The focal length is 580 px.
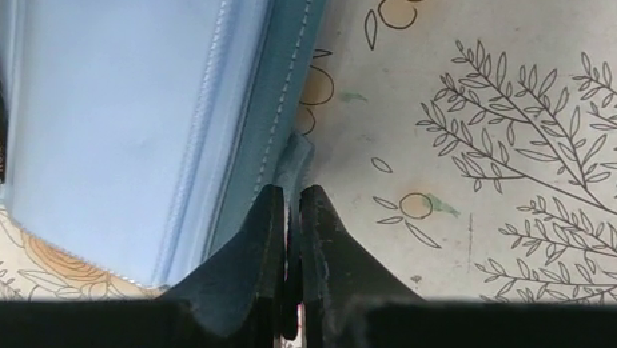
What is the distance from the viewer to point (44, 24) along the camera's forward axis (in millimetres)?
143

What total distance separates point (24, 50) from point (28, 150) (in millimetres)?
29

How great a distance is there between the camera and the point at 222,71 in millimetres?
137

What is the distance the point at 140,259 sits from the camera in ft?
0.55

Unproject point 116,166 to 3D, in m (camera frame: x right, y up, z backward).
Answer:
(-0.052, 0.002, -0.155)

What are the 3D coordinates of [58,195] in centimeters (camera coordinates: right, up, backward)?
(-7.2, -0.6, -16.5)

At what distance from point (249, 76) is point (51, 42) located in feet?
0.17

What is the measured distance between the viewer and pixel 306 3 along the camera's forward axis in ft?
0.45

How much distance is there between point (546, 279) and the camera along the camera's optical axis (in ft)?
0.51

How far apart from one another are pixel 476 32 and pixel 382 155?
0.128ft

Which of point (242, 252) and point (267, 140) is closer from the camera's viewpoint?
point (242, 252)

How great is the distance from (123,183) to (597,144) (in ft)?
0.40

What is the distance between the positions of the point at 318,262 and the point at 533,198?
0.253ft

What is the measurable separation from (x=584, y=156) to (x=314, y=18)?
0.07 m

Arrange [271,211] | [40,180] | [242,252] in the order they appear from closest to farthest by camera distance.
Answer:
[242,252], [271,211], [40,180]

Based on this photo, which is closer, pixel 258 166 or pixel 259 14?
pixel 259 14

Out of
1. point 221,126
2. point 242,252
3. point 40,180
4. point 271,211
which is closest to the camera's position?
point 242,252

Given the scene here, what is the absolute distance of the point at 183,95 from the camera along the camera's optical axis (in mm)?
141

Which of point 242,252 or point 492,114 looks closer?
point 242,252

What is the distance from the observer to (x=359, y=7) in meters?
0.14

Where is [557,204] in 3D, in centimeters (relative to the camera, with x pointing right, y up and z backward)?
(6.2, -0.7, -14.7)

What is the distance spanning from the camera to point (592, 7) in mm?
125

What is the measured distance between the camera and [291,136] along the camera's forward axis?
0.506ft
